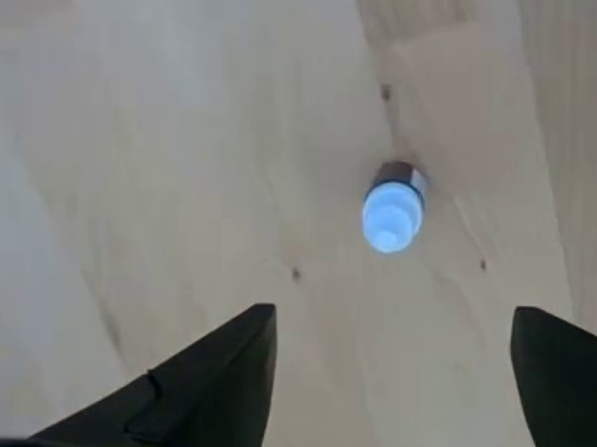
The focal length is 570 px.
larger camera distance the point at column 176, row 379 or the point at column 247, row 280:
The point at column 247, row 280
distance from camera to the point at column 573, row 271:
19.3 cm
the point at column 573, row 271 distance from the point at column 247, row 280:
12.0 cm
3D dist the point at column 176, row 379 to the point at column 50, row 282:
19.5 cm
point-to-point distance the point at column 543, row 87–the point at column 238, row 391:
14.4 cm
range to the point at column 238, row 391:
8.1 cm
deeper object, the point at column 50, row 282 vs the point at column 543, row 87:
The point at column 50, row 282
